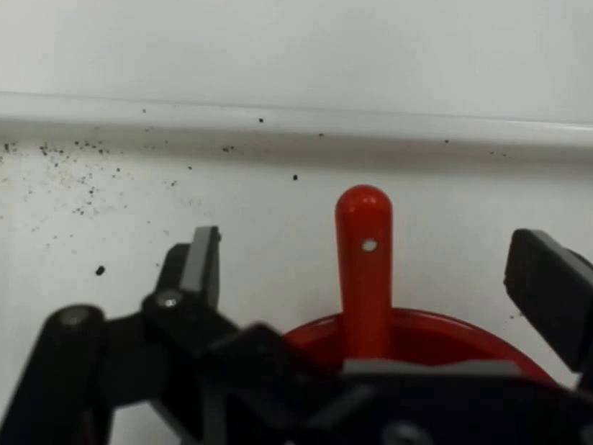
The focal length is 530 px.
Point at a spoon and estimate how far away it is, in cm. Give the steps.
Pixel: (364, 273)
Edge pixels: (339, 272), (392, 272)
Span in pixels = 392 - 339 = 53 px
True span ≈ 1.7 cm
Depth = focal length × true span / span in pixels = 530 × 1.7 / 53 = 17.0 cm
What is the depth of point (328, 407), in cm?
7.9
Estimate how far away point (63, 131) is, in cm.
23.7
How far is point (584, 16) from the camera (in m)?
0.27
